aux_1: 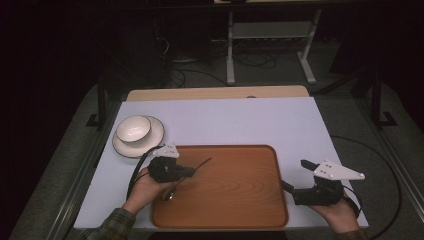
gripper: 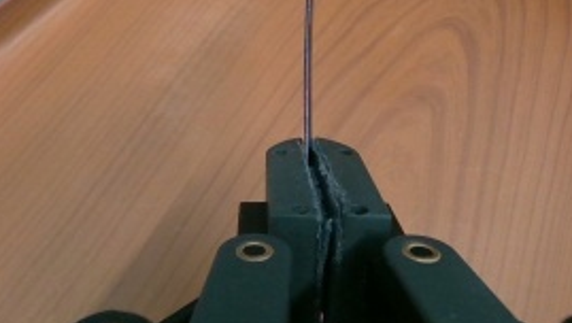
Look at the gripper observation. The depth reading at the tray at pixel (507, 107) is 7.6 inches.
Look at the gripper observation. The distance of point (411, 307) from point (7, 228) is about 4.6 inches.
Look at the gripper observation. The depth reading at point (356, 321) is 3.2 inches.
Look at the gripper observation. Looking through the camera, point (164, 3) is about 7.1 inches away.
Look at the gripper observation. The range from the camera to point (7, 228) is 5.0 inches.
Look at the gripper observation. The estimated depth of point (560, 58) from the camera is 8.5 inches.
